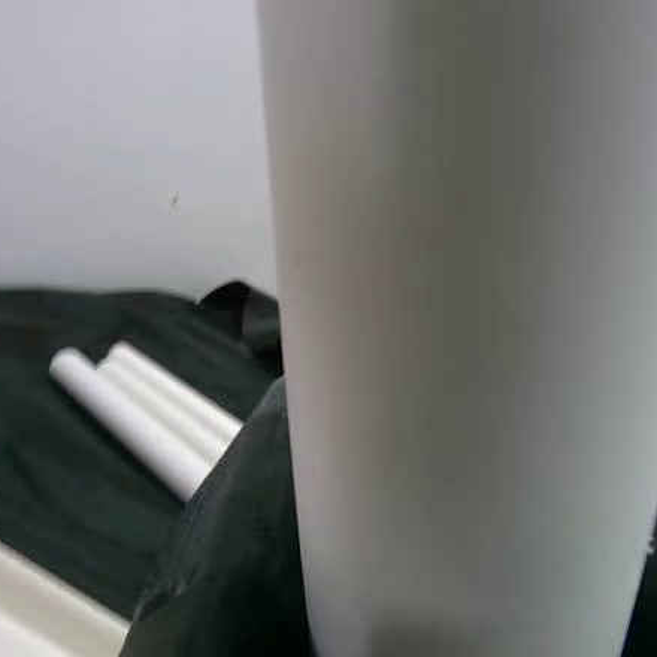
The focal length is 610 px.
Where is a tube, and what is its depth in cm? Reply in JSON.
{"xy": [178, 466], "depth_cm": 40.6}
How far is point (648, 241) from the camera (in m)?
0.055
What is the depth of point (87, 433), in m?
0.411
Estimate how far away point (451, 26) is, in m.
0.048
